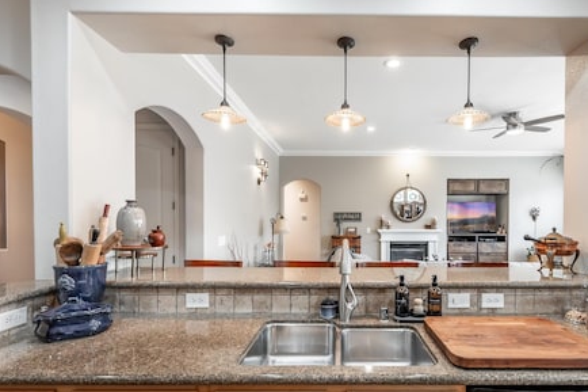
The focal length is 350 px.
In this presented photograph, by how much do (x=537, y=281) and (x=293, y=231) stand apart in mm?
7150

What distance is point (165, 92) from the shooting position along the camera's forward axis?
297 centimetres

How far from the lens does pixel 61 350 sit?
4.72 ft

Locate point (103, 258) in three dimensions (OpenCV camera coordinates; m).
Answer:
(-0.94, 0.33, 1.90)

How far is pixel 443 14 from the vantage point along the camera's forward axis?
1.77 metres

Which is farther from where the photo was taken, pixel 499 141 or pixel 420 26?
pixel 499 141

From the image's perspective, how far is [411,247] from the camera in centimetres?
699

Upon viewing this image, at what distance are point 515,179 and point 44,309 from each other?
7902mm

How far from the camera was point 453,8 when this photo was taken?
1757 mm

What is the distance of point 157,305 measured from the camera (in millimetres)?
1880

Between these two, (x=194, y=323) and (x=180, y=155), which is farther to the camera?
(x=180, y=155)

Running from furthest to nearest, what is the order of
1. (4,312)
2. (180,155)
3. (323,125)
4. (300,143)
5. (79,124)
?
(300,143)
(323,125)
(180,155)
(79,124)
(4,312)

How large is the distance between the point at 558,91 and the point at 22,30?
4.82 metres

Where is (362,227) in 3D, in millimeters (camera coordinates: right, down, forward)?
(1526, 690, 7315)

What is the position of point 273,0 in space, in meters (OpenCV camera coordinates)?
(-0.09, -1.00, 1.90)

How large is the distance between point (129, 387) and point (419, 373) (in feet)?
3.16

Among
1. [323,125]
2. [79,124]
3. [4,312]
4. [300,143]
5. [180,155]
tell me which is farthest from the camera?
[300,143]

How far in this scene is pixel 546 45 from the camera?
76.8 inches

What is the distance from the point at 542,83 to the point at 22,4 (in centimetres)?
439

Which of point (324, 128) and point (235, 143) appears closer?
point (235, 143)

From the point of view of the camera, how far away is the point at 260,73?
12.1ft

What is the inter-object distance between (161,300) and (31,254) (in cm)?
341

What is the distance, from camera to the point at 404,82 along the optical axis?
3.70m
